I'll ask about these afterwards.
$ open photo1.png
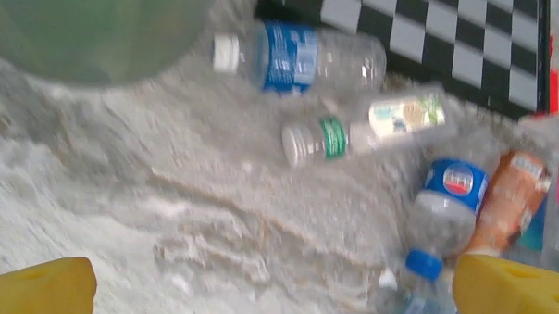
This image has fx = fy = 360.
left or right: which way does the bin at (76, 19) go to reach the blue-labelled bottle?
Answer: right
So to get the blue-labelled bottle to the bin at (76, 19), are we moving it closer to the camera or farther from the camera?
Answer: closer
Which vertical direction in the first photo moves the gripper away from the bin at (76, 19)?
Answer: down
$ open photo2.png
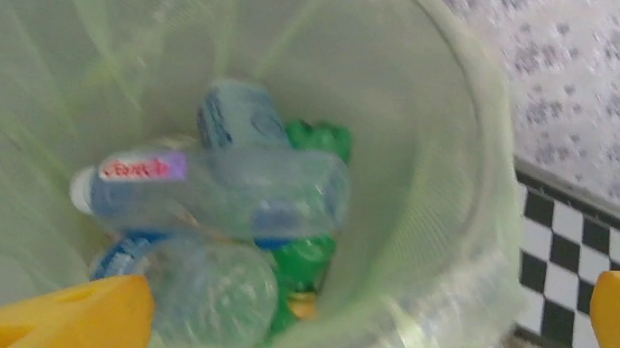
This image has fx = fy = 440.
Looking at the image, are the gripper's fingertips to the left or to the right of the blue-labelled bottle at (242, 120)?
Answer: right
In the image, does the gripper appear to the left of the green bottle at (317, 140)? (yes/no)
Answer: no
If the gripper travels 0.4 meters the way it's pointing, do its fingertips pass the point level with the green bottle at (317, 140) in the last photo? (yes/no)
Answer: yes
